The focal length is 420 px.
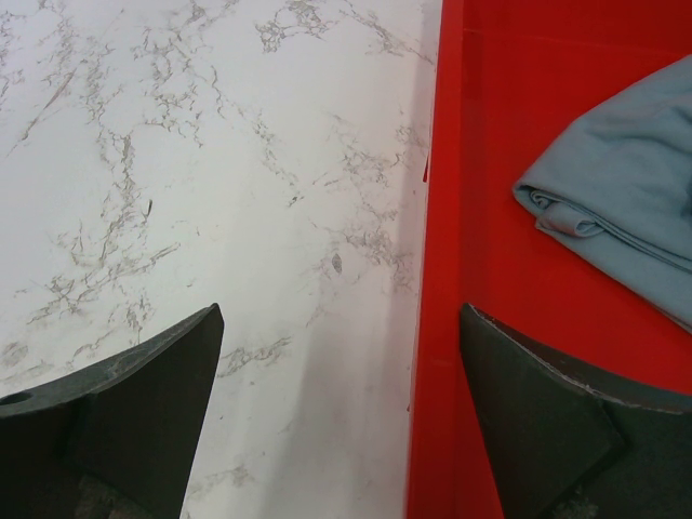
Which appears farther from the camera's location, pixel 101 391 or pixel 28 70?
pixel 28 70

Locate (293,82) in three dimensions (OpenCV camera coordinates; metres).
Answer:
(-0.041, -0.144, 0.341)

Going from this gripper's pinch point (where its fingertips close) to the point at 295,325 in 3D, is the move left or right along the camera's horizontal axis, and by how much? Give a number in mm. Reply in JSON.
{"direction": "left", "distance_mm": 24}

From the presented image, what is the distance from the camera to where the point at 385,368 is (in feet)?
0.707

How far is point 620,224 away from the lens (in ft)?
0.785

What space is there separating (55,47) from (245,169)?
230mm

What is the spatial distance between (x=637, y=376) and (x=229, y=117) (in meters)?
0.305

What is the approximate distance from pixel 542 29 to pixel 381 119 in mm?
186

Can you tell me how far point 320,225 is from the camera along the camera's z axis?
0.263 metres

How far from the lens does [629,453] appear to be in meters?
0.061

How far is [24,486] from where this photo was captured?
0.060 m

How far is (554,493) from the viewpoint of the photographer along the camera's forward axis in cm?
8.3

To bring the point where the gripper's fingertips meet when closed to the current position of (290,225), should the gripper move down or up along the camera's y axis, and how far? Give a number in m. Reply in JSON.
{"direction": "up", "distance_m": 0.042}

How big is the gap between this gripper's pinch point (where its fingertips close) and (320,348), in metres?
0.076

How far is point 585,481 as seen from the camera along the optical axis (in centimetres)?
7.2

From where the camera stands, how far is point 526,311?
0.229m

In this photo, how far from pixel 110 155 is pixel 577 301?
313mm

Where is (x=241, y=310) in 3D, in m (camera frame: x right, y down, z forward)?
(-0.056, 0.027, 0.231)

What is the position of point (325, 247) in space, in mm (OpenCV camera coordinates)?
(-11, -8, 255)

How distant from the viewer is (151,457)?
0.096 meters

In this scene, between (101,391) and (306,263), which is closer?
(101,391)

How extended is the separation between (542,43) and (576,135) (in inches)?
5.49

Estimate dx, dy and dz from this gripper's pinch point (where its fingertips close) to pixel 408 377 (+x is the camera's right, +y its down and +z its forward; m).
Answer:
(0.034, 0.038, 0.064)

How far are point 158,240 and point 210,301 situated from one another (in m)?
0.055

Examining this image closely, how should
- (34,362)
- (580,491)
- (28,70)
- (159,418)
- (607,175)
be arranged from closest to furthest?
(580,491)
(159,418)
(34,362)
(607,175)
(28,70)

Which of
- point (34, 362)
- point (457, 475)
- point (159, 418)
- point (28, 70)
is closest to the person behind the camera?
point (159, 418)

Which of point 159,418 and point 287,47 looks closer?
point 159,418
